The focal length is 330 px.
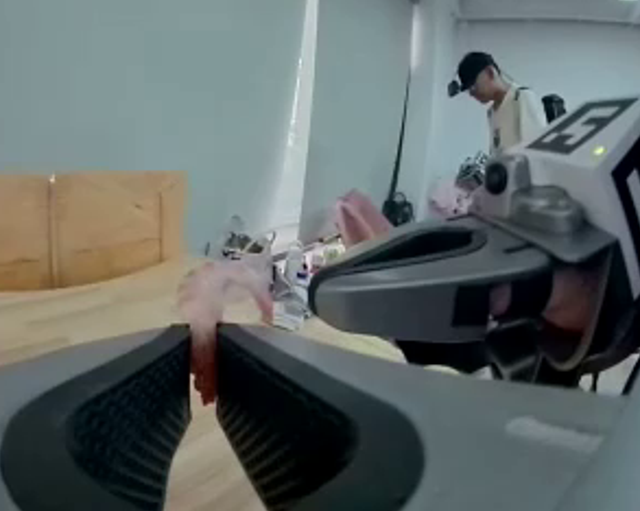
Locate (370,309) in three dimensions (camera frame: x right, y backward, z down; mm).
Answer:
(24, -165, 25)

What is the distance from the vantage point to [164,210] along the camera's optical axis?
88.3 cm

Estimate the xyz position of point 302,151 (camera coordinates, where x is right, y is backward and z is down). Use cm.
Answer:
(-8.1, -179.4, -57.1)

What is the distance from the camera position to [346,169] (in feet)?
7.64

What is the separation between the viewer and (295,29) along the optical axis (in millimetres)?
1463

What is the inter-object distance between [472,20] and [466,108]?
3.434 feet

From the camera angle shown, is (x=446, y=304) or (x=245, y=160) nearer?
(x=446, y=304)

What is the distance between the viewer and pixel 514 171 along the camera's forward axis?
0.19m

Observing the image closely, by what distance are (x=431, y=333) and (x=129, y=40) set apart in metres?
1.13

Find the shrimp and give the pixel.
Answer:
[208, 317]

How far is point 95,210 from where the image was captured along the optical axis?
69.0cm

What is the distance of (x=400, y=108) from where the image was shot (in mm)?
2961

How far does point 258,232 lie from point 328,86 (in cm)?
98.1

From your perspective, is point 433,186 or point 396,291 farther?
point 433,186

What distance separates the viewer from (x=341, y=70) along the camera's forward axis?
6.309ft

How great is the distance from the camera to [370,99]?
2.37m

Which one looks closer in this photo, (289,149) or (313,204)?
(289,149)

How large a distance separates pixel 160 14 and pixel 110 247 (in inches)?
32.47
